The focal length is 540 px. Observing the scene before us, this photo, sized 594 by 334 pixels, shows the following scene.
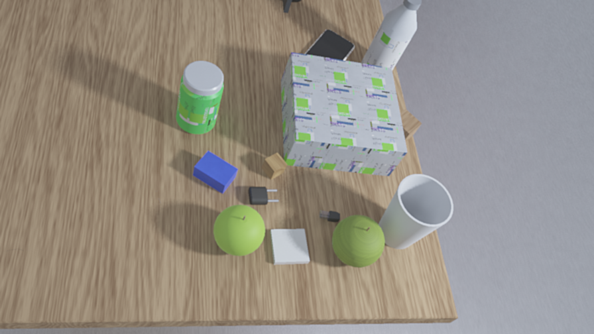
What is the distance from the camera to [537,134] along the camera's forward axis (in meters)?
2.477

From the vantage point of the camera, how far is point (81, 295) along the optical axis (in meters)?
0.728

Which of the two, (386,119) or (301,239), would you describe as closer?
(301,239)

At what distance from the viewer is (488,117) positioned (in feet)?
8.049

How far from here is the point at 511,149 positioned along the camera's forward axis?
2.381 metres

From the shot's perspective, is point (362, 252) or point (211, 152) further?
point (211, 152)

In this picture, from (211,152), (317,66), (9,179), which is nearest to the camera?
(9,179)

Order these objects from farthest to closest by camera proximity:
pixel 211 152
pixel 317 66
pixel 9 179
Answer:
pixel 317 66, pixel 211 152, pixel 9 179

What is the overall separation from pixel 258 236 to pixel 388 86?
38.9 cm

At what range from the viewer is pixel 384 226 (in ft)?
2.886

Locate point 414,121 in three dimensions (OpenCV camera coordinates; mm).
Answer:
(217, -84, 1008)

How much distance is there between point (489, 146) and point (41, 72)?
1.921 metres

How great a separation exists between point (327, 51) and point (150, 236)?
20.82 inches

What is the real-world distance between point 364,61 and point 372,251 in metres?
0.441

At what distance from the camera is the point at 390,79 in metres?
0.998

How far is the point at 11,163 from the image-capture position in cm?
80.2

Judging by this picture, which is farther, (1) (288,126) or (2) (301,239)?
(1) (288,126)

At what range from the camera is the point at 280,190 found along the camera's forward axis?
0.900 m

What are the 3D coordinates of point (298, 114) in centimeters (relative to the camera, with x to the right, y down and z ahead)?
(0.3, -8.5, 89.4)

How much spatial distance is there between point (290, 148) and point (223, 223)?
0.192 m

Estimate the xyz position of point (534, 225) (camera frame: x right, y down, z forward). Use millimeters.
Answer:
(951, 235, 2180)

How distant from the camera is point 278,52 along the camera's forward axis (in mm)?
1070

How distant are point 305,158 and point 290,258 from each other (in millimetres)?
177
